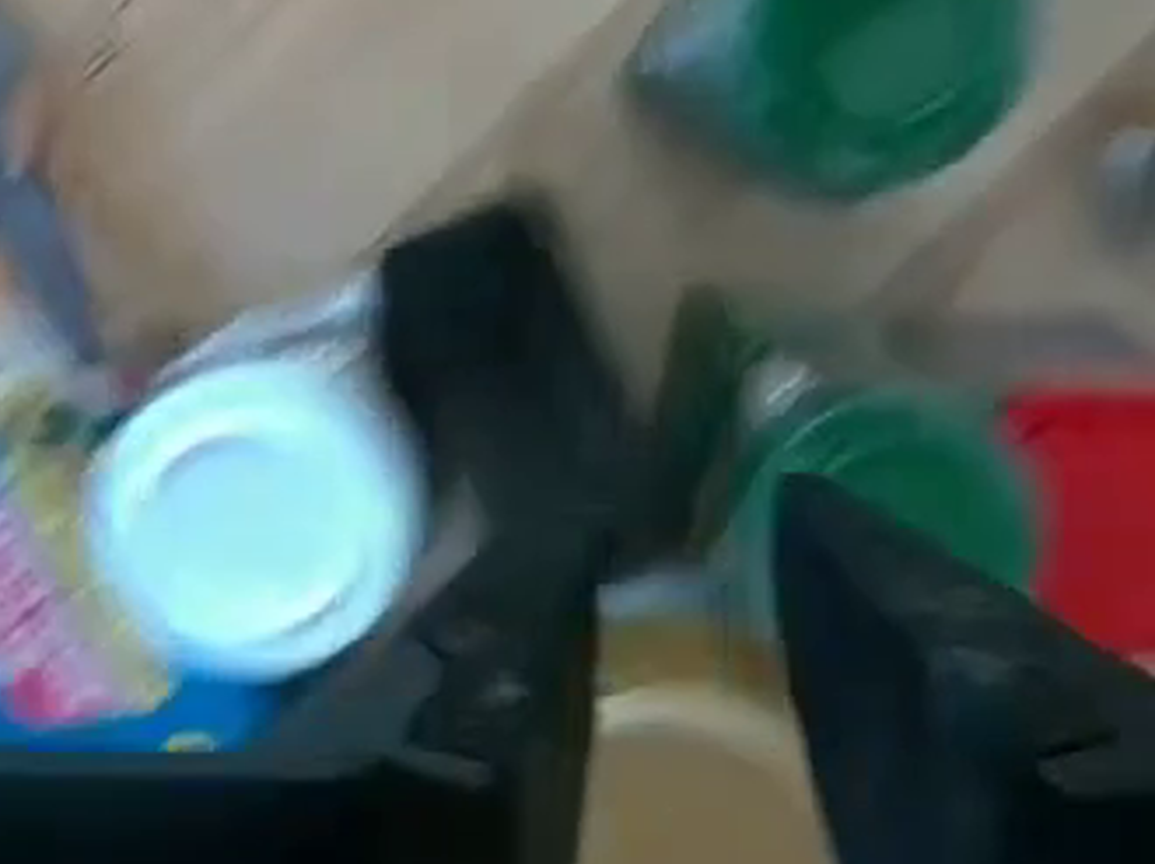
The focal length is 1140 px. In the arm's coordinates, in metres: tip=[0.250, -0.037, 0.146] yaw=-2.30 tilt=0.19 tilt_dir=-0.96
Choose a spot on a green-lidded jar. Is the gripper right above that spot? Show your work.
Green-lidded jar: pixel (834, 50)
Where the gripper would land: (611, 367)
Error right in the image ≈ 0.028 m
Error up in the image ≈ 0.049 m
Image right, in the arm's axes = (cos(yaw), sin(yaw)) = (cos(-2.30), sin(-2.30)) = (-0.666, -0.746)
Image up, in the arm's axes = (-sin(yaw), cos(yaw)) = (0.746, -0.666)
Move = error right × image right + error up × image up = 0.028 × (-0.666, -0.746) + 0.049 × (0.746, -0.666) = (0.018, -0.054) m
Goal = tip + move = (0.250, -0.037) + (0.018, -0.054) = (0.268, -0.091) m
Length of the move = √(0.018² + (-0.054)²) = 0.057 m
Lined up (within 0.02 m)? 0.057 ≥ 0.02, so no
